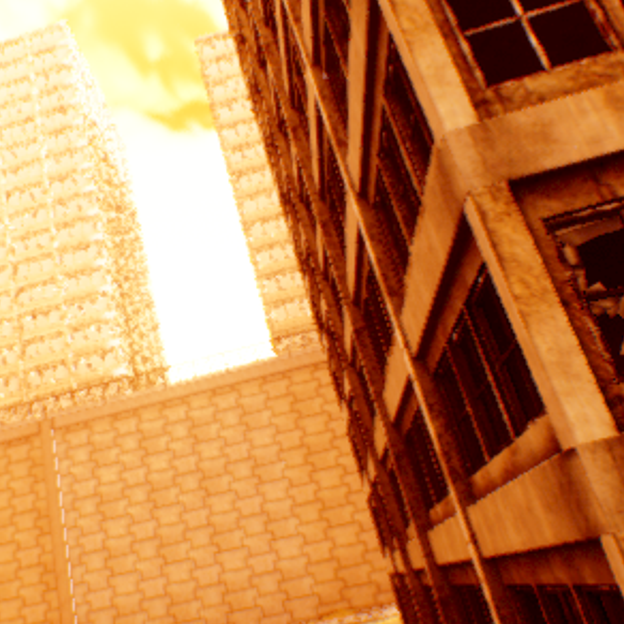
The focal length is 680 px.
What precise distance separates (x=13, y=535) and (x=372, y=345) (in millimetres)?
43346

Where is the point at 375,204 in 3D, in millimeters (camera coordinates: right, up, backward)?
(940, 1772, -11723)

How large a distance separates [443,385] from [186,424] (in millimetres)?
43032

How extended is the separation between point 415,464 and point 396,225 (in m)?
6.37

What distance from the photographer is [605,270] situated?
10392 millimetres

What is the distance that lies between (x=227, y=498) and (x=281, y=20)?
129 ft

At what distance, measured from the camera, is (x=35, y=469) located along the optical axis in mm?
50305

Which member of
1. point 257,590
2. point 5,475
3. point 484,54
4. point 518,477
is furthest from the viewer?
point 5,475

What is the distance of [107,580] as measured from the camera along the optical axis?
4728 cm

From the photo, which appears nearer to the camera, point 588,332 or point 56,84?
point 588,332

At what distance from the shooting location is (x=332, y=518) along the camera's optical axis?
48732 mm

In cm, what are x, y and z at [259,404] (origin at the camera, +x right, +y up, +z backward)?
(-426, -709, -5179)

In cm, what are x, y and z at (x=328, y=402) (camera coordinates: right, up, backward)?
(82, -681, -5175)

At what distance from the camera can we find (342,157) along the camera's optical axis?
12.5m

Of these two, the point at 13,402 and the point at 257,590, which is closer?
the point at 257,590

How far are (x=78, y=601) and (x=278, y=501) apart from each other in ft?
53.4

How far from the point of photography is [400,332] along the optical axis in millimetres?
11242

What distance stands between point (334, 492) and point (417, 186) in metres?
43.1

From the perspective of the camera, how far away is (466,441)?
10.4 meters

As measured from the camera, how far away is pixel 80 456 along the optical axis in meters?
50.6

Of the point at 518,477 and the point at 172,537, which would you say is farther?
the point at 172,537

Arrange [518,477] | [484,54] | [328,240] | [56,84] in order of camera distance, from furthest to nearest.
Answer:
[56,84] → [328,240] → [484,54] → [518,477]

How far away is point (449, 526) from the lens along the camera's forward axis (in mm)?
11862
